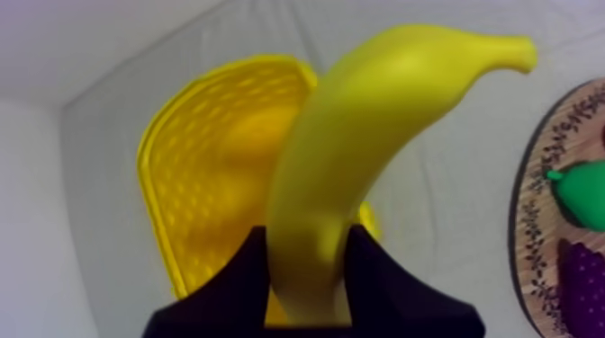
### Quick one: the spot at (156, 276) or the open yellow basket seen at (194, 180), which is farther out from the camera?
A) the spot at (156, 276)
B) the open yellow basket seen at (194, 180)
A

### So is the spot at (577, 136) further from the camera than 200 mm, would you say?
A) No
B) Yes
B

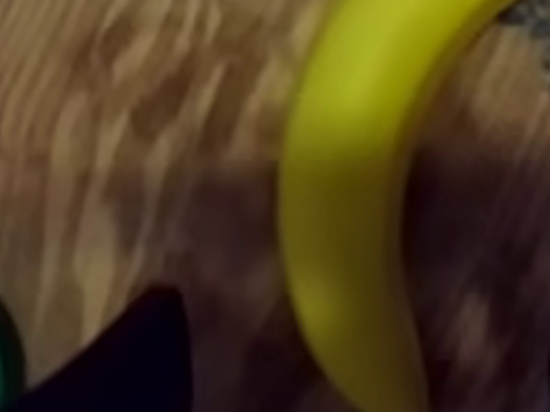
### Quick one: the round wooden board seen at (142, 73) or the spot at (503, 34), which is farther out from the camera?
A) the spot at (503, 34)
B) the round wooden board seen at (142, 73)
B

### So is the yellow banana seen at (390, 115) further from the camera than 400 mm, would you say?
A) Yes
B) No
B

